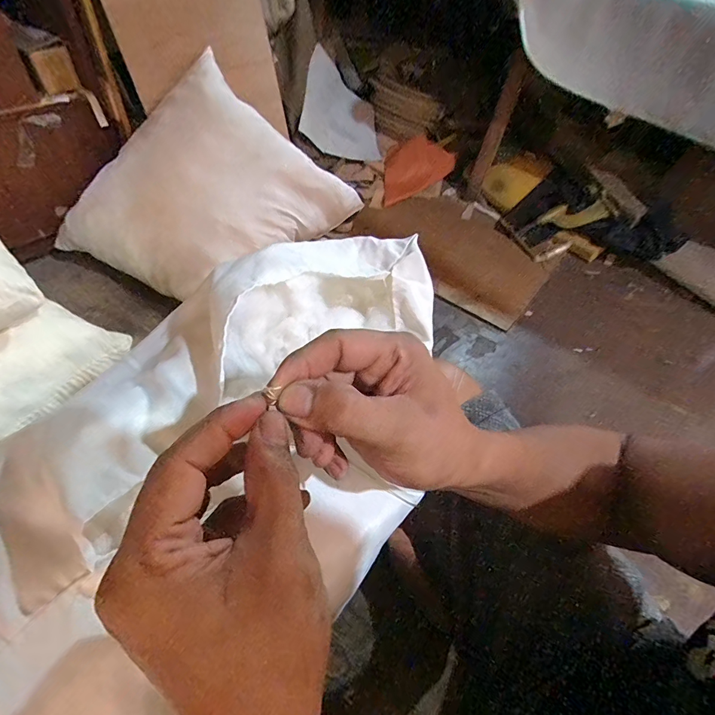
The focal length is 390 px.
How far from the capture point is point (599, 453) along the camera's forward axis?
34.5 cm

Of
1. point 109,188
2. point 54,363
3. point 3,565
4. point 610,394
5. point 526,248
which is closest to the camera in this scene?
point 3,565

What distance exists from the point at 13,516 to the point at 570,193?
1894mm

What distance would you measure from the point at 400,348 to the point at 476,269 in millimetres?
1455

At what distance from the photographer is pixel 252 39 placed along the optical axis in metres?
1.182

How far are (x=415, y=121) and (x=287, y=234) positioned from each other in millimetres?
1064

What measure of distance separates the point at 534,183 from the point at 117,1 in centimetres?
155.3

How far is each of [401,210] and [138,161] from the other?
92.5cm

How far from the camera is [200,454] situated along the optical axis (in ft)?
0.515

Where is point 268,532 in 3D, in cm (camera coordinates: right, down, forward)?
(-3.5, 6.8, 15.0)

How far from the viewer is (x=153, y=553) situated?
0.133 m

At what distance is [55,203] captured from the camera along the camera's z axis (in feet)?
3.575

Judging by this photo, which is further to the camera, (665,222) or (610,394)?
(665,222)

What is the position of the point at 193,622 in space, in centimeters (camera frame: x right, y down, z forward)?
(-5.4, 8.8, 12.9)

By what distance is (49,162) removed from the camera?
3.428 feet

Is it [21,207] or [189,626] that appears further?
[21,207]

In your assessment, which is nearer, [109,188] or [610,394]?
[109,188]

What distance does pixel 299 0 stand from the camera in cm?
131.3

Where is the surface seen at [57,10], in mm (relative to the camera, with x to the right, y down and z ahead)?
(-692, -801, 893)

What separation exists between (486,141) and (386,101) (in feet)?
1.912

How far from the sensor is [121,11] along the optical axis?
40.67 inches

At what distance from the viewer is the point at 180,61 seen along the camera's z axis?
46.07 inches

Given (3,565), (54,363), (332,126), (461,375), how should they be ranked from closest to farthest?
1. (3,565)
2. (461,375)
3. (54,363)
4. (332,126)
